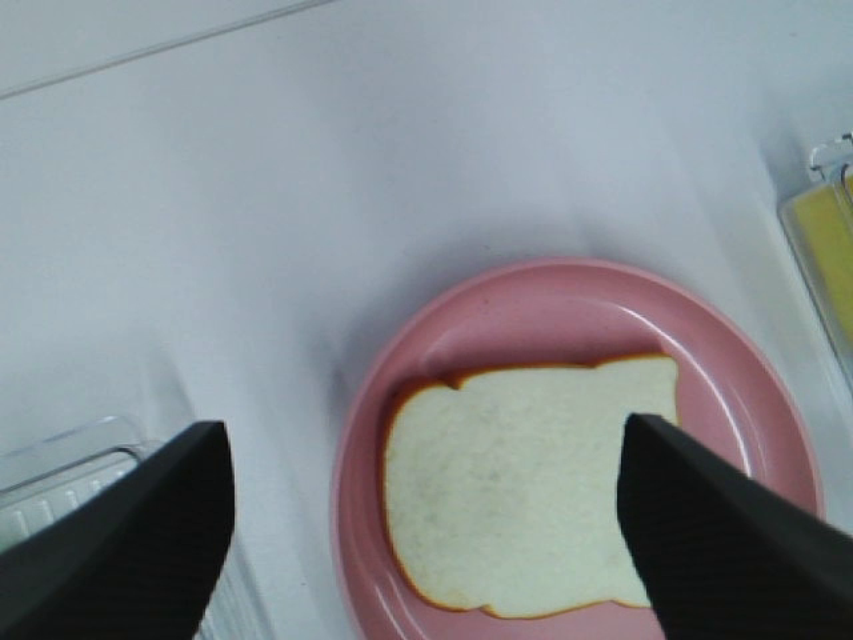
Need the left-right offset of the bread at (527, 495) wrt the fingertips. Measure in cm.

4.5 cm right

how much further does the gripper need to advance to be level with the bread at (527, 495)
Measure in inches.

approx. 4.8 in

